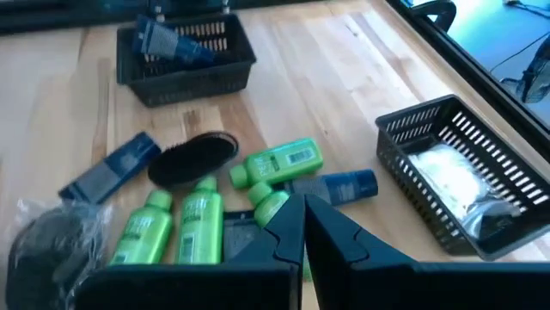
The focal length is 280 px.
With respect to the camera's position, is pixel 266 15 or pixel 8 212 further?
pixel 266 15

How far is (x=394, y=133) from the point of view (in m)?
0.308

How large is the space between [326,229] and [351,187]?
8.16 inches

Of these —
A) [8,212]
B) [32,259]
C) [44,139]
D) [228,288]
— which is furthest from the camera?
[44,139]

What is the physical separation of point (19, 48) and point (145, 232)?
1.236 feet

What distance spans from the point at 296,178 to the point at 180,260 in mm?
133

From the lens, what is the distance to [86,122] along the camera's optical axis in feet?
1.078

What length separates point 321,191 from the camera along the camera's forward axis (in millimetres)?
277

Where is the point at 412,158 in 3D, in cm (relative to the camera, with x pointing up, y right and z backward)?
(-0.4, 14.4, -30.1)

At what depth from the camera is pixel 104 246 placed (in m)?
0.241

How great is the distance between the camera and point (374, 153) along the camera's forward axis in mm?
325

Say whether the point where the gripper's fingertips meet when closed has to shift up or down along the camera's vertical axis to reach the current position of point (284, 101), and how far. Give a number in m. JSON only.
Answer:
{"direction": "up", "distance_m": 0.089}

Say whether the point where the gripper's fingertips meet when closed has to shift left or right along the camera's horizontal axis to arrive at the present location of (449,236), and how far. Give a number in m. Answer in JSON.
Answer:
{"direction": "right", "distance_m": 0.137}

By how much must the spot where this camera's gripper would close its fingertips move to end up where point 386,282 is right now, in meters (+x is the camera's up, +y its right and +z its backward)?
(-0.001, 0.006, 0.067)

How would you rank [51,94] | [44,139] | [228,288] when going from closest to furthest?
1. [228,288]
2. [44,139]
3. [51,94]

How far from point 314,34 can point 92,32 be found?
13.79 inches

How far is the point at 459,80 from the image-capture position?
1.346ft

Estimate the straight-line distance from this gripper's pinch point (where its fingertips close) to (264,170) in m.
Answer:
0.170

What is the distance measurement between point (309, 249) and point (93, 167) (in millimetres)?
274

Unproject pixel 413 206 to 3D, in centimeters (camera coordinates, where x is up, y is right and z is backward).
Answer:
(-5.2, 13.6, -28.4)

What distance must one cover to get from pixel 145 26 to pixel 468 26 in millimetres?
2455

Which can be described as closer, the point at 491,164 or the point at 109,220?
the point at 109,220

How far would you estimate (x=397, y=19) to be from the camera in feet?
1.633

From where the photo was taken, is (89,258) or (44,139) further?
(44,139)

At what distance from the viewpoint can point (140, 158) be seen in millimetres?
283

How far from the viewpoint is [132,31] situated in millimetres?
350

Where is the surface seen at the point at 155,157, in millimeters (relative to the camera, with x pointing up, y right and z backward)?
(-2, -132, -294)
